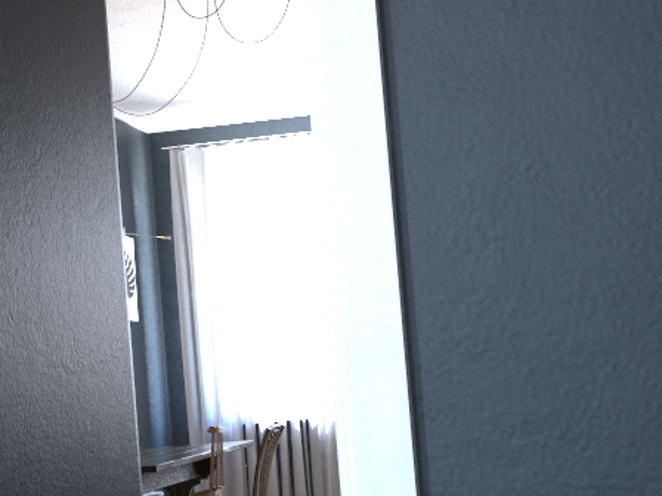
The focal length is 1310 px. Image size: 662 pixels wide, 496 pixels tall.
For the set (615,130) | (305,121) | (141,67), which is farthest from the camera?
(305,121)

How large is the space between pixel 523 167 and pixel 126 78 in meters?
6.95

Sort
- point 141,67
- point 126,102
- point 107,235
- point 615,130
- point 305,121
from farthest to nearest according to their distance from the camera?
point 305,121 → point 126,102 → point 141,67 → point 107,235 → point 615,130

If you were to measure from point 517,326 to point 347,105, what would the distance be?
0.35m

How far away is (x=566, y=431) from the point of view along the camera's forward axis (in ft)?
5.24

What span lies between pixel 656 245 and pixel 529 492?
1.12 feet

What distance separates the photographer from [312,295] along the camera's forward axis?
930 centimetres

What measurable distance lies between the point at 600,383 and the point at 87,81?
253 cm

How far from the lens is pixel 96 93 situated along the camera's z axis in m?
3.87

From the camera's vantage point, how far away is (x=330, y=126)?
1656 millimetres

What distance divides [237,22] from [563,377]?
5855mm

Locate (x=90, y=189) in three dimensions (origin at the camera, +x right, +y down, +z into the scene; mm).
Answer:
(-676, -163, 3747)

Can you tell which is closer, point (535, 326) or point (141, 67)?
point (535, 326)

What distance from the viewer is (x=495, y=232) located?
1633 mm

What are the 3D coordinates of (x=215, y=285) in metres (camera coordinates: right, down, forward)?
(-0.84, 0.28, 9.54)

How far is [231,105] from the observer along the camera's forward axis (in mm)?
9365

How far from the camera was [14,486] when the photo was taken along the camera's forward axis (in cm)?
307

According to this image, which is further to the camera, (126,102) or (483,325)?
(126,102)

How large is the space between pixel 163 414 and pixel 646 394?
8.21 metres

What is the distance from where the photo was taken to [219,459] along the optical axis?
6213 millimetres

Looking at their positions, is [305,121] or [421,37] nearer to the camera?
[421,37]

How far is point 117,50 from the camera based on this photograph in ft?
25.1

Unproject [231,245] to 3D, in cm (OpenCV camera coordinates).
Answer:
(-72, -1, 953)
